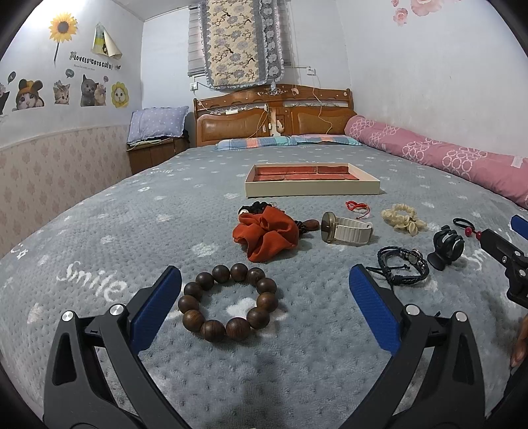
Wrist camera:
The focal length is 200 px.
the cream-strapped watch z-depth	25.5 centimeters
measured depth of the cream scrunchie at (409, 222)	27.1 centimeters
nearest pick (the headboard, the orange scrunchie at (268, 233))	the orange scrunchie
